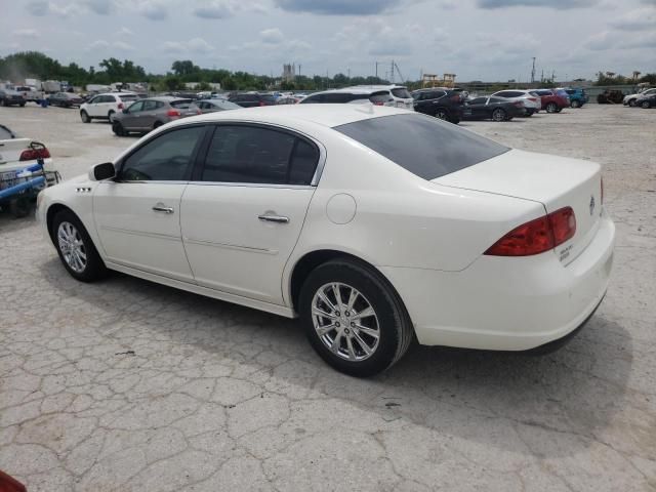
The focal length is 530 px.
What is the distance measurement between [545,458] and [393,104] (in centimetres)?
1766

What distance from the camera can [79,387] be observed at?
128 inches

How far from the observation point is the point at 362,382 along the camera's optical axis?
126 inches

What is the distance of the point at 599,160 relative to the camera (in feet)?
38.9

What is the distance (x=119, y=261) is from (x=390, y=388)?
105 inches

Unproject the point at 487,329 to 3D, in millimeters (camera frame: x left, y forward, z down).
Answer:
(-809, 2703, 424)

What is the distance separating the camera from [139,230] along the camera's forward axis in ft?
13.8

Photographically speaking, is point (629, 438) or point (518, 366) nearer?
point (629, 438)

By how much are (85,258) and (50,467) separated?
265 cm

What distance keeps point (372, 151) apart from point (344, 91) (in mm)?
14498

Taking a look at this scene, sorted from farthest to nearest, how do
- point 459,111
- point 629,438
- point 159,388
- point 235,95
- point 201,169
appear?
point 235,95 > point 459,111 > point 201,169 > point 159,388 > point 629,438

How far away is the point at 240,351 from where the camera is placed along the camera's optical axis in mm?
3672

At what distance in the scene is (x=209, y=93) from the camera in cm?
4541

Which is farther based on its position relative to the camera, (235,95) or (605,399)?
(235,95)

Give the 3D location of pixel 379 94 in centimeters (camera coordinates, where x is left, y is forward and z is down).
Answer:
(-181, 1859, -528)

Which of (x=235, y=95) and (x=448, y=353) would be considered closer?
(x=448, y=353)

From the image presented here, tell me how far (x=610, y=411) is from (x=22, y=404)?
331 centimetres

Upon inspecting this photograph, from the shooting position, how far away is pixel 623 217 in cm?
667

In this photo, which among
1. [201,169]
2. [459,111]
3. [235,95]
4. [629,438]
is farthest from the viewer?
[235,95]

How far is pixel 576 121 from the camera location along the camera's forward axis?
2536cm

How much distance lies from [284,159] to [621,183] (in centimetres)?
758

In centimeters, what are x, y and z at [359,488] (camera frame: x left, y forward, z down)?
(-14, 238, 108)

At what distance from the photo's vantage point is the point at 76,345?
149 inches
